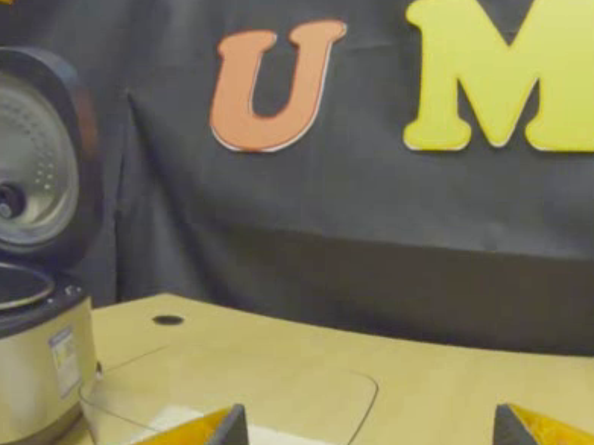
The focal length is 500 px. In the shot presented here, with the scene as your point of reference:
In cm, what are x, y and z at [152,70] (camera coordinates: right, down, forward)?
(-39.6, -45.9, 125.3)

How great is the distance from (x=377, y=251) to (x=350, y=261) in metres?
0.061

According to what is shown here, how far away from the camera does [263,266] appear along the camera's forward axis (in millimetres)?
1018

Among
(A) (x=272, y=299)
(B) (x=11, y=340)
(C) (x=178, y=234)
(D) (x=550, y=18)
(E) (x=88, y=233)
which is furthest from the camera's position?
(C) (x=178, y=234)

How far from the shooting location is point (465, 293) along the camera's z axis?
76.2cm

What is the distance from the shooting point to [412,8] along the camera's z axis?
825mm

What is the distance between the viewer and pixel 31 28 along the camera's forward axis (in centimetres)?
103.6

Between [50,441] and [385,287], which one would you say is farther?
[385,287]

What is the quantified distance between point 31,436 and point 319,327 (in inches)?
25.96

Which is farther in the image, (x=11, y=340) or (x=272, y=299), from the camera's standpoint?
(x=272, y=299)

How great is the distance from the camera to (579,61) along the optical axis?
2.089 feet

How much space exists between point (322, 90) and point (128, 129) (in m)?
0.603

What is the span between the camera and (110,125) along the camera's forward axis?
4.104 ft

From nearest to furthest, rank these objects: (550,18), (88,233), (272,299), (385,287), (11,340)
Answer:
(11,340) < (88,233) < (550,18) < (385,287) < (272,299)

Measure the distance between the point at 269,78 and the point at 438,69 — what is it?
38.3 cm

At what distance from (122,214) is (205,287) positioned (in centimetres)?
35.3

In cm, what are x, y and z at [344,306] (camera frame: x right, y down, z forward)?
(8.5, 17.2, 90.4)

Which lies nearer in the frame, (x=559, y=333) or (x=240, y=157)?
(x=559, y=333)

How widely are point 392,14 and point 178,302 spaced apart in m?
0.789

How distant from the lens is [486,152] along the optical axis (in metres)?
0.737

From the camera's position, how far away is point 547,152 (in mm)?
674

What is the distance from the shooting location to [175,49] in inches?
47.84

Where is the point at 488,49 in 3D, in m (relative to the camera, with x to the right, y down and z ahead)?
(0.304, -0.327, 0.733)
